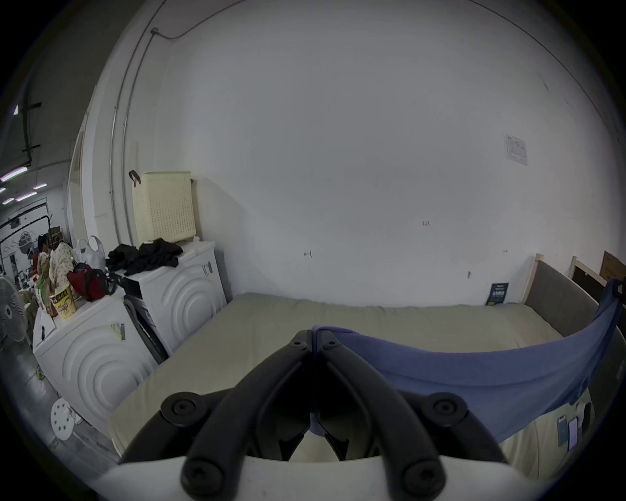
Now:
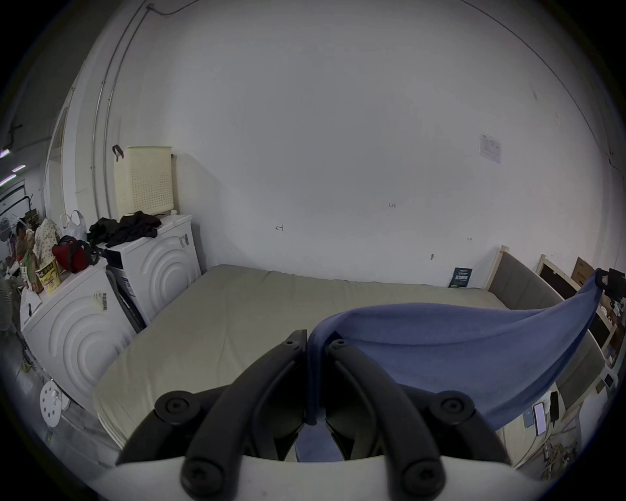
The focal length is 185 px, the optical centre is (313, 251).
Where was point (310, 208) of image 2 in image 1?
[339, 231]
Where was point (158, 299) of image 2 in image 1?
[181, 329]
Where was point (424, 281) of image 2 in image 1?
[461, 301]
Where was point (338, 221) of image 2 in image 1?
[370, 245]
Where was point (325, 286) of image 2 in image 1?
[359, 314]
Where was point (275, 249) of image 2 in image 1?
[304, 276]
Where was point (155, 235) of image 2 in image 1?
[175, 264]
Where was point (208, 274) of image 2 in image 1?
[233, 302]
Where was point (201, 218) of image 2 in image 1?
[224, 245]
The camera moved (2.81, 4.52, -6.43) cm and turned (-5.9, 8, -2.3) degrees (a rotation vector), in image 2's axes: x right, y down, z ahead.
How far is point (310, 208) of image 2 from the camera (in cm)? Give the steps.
Same point in image 1: (339, 231)
Lens distortion: small
Without the rotation = (339, 231) rotated by (5.9, -8, 2.3) degrees = (314, 212)
Disparity in x = 314 - 310 = 4 px, too small to triangulate
Estimated depth: about 104.0 cm
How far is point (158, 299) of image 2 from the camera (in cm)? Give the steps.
Same point in image 1: (181, 329)
Lens distortion: too large to triangulate
Estimated depth: about 76.5 cm
